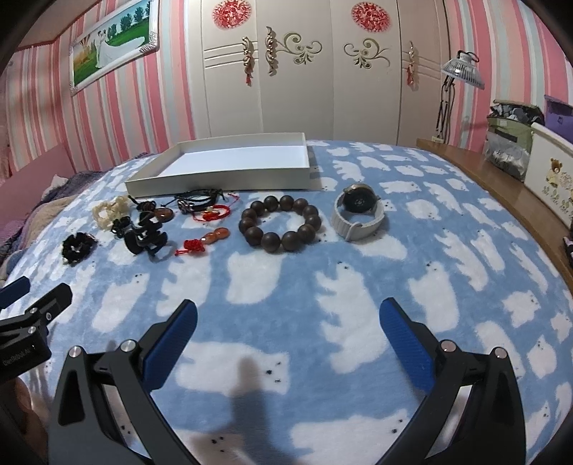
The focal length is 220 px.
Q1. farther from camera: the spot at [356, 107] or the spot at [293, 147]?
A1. spot at [356, 107]

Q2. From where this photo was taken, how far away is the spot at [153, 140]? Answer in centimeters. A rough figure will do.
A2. 168

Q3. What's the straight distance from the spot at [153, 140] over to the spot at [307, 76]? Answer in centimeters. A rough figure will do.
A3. 156

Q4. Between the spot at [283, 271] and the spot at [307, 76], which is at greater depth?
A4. spot at [307, 76]

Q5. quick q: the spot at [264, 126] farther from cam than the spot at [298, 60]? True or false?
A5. true

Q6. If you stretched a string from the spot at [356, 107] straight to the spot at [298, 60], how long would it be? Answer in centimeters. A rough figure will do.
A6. 42

